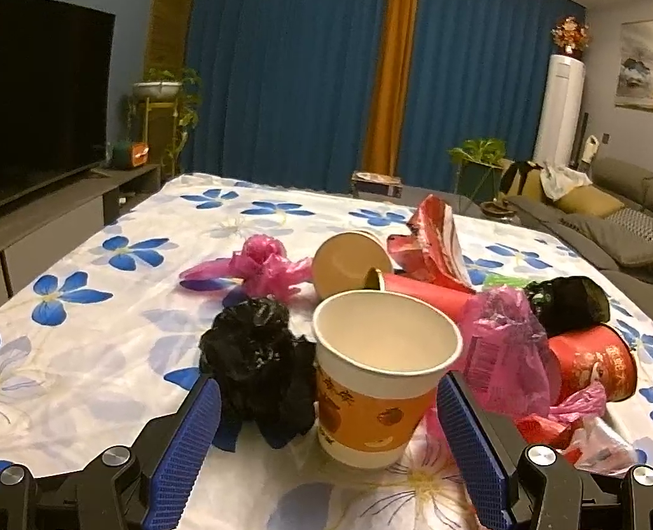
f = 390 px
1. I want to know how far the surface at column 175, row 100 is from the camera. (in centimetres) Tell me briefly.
Approximately 205 centimetres.
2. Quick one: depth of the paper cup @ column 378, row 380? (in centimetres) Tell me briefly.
15 centimetres or so.
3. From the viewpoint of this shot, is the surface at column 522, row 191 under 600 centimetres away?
yes
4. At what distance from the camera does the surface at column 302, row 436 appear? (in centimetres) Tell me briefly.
Somewhere near 20 centimetres.
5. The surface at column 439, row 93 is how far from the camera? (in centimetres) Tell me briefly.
Its depth is about 300 centimetres.
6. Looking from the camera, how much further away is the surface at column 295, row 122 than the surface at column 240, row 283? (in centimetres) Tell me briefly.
My estimate is 276 centimetres.
